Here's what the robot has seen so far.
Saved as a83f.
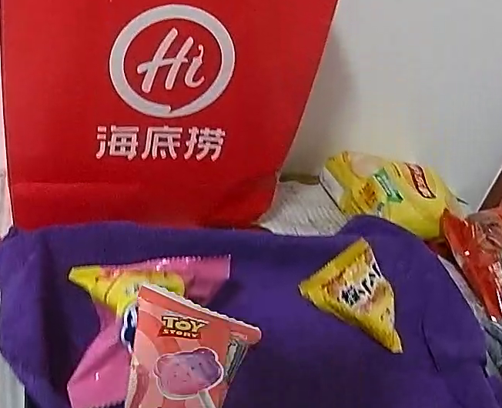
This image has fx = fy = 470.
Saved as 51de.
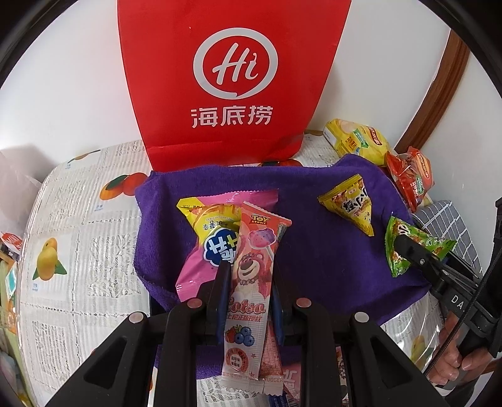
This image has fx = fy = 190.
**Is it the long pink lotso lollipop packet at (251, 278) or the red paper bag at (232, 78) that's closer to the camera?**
the long pink lotso lollipop packet

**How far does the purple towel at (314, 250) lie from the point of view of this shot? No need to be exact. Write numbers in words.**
two hundred twelve millimetres

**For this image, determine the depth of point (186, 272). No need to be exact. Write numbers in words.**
one hundred forty-nine millimetres

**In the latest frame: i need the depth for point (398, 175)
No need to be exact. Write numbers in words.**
two hundred eighty-six millimetres

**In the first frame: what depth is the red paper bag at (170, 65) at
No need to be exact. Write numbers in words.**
three hundred seven millimetres

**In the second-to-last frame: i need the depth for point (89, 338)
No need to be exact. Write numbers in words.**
two hundred eighty millimetres

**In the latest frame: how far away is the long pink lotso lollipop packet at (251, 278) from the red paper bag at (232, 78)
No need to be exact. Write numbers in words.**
one hundred eighty-three millimetres

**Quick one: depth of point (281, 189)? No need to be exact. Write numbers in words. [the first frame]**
five hundred seventeen millimetres

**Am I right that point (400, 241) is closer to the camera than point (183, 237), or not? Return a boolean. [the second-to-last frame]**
false

